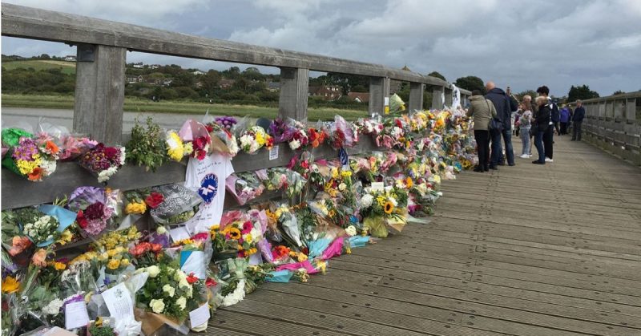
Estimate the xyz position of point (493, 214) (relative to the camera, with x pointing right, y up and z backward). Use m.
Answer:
(2.10, -0.56, -7.45)

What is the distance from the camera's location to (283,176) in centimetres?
512

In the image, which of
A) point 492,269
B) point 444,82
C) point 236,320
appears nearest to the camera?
point 236,320

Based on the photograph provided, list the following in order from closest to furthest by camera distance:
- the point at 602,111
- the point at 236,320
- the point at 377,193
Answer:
the point at 236,320 < the point at 377,193 < the point at 602,111

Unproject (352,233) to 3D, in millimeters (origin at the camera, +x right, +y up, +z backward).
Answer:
(304, -616, -5754)

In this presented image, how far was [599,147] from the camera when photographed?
826 inches

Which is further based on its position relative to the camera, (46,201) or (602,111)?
(602,111)

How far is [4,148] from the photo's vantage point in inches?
111

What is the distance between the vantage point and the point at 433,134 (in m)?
11.3

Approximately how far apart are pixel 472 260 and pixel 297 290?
5.80 feet

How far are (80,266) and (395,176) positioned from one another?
534 cm

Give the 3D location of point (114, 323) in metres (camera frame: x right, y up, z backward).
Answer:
(-1.05, -0.79, -3.13)

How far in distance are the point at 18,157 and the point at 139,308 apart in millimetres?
1036

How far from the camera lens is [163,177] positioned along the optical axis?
388 centimetres

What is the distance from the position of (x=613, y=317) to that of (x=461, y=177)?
7.19m

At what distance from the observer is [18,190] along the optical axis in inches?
116

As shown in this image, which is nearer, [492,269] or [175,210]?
[175,210]

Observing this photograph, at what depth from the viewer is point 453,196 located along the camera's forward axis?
876 cm

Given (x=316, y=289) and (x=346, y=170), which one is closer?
(x=316, y=289)

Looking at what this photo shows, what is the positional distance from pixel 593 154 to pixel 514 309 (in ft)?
50.2

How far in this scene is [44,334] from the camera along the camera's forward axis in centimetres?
291

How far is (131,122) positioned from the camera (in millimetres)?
3809

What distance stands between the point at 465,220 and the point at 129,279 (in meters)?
4.52
